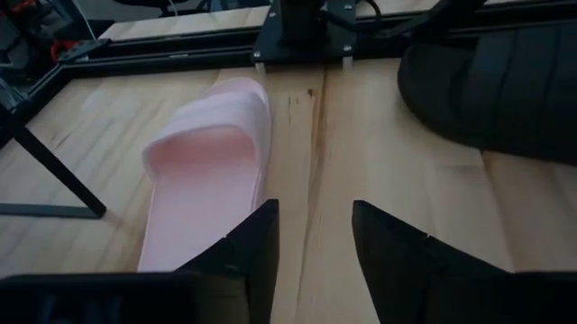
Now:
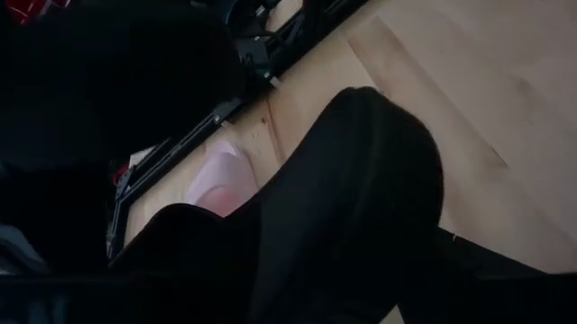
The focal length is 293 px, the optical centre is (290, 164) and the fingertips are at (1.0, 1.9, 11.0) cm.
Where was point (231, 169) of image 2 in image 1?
[258, 117]
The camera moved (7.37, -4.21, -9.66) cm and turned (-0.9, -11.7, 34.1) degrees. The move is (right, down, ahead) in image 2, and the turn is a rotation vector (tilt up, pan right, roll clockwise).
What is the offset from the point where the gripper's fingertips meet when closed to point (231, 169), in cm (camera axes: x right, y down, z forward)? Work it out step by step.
In image 1: (258, 117)
Lens distortion: small
With the camera's turn undone = (258, 117) rotated by (0.9, 11.7, -34.1) degrees = (293, 122)
Shift in x = 293 - 231 = 62 px
Pixels from centre = 293 - 290 = 3 px
Depth = (focal length * move right - pixels from centre * move ahead) / shift = (293 * 7.37 - 3 * (-9.66)) / 62 = (2159.41 - (-28.98)) / 62 = 2188.39 / 62 = 35.3 cm
Right of the camera = (x - centre x) * depth / focal length = (231 - 290) * 35.3 / 293 = -7.1 cm
Down from the camera = (y - centre y) * depth / focal length = (169 - 164) * 35.3 / 293 = 0.6 cm
From the fingertips = (right, down, depth) - fingertips = (-7.1, 0.6, 35.3) - (1.0, 1.9, 11.0) = (-8.1, -1.3, 24.3) cm
Would closing now pinch that exact spot? no
